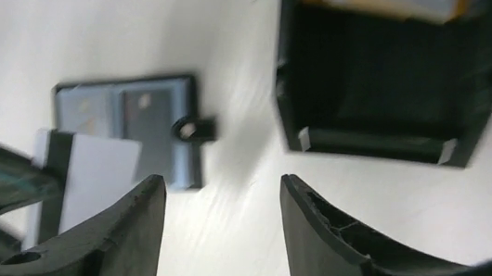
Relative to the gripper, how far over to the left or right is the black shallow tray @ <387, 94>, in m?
0.122 metres to the right

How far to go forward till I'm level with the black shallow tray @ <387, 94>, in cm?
around 13.1 centimetres

